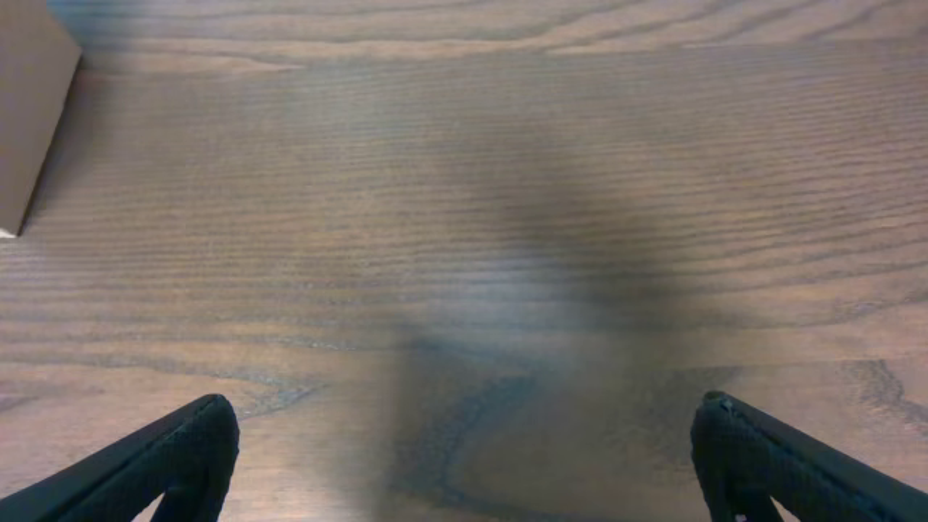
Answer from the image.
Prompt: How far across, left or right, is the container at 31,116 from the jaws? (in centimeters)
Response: left 21.3 centimeters

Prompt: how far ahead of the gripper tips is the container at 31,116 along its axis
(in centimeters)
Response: ~16.5 centimeters

